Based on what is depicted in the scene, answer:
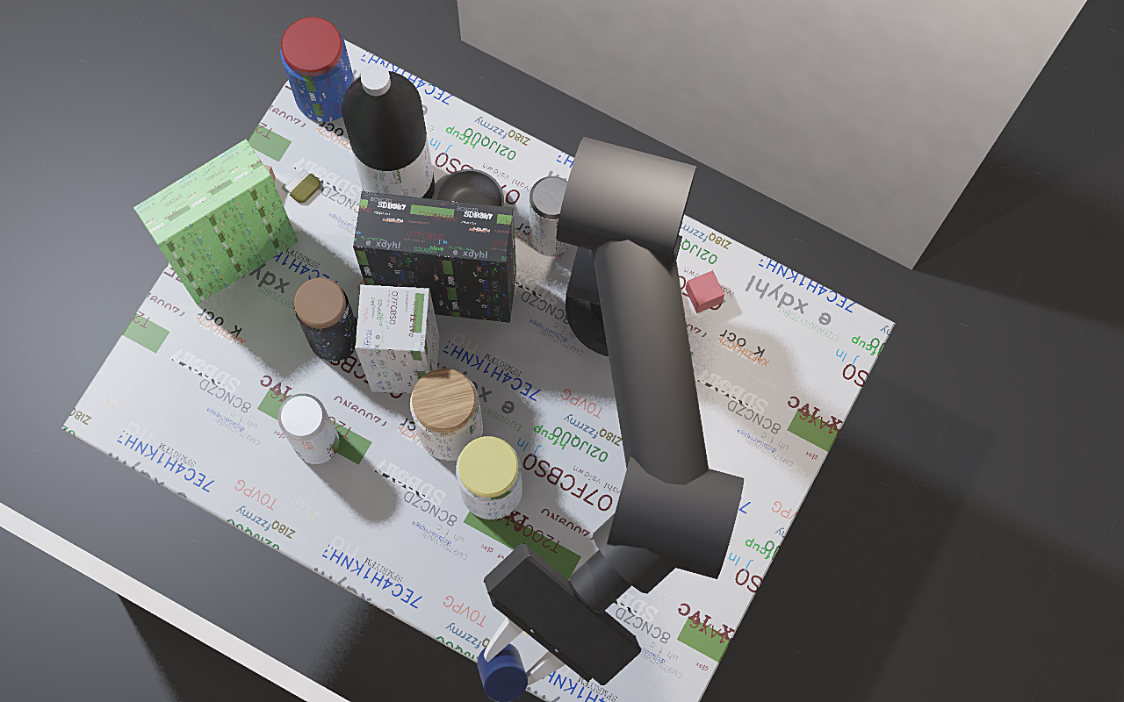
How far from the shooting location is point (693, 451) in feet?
5.092

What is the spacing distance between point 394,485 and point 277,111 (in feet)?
1.631

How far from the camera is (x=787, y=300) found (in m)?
2.057

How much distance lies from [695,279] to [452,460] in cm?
35.8

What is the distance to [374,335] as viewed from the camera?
6.049 feet

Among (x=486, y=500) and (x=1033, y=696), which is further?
(x=1033, y=696)

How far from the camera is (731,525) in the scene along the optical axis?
1.533m

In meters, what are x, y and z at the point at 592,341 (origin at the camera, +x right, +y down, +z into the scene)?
(0.036, -0.011, 2.006)

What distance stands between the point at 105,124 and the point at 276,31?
31.6cm

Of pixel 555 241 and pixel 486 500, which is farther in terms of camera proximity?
pixel 555 241

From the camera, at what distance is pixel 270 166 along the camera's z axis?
2058 millimetres

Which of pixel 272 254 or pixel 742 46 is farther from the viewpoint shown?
pixel 742 46

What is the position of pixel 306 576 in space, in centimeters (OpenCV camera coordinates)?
(-38.4, 33.9, 256.8)

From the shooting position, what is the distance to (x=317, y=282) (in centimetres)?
190.3

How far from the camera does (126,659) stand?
2531 mm

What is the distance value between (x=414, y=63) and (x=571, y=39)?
328 millimetres

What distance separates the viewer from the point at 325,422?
1.877m
